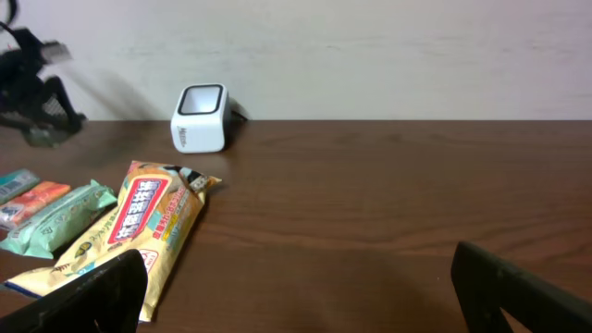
**Question:** The surface at (203, 300) and the surface at (540, 162): distance?
[a] 1057 mm
[b] 489 mm
**Answer:** [b] 489 mm

**Question:** Could you estimate how far the surface at (302, 265) is from the camera?
[a] 302 mm
[b] 159 mm
**Answer:** [a] 302 mm

**Question:** Which one is closer to the lens, the surface at (540, 162) or the surface at (526, 275), in this image?
[a] the surface at (540, 162)
[b] the surface at (526, 275)
**Answer:** [b] the surface at (526, 275)

**Question:** Roughly how far is the surface at (526, 275) from the surface at (66, 300) in the actual scene?
[a] 169 mm
[b] 104 mm
[c] 64 mm
[d] 275 mm
**Answer:** [b] 104 mm

**Question:** Can you see whether the surface at (52, 132) or the surface at (203, 300) is farther from the camera?
[a] the surface at (203, 300)
[b] the surface at (52, 132)
**Answer:** [b] the surface at (52, 132)

**Question:** depth from camera for the surface at (483, 170)
[a] 607 mm
[b] 424 mm
[c] 208 mm
[d] 297 mm
**Answer:** [b] 424 mm

**Question:** what is distance of the surface at (66, 300) to the camera
[a] 103 mm
[b] 64 mm
**Answer:** [b] 64 mm

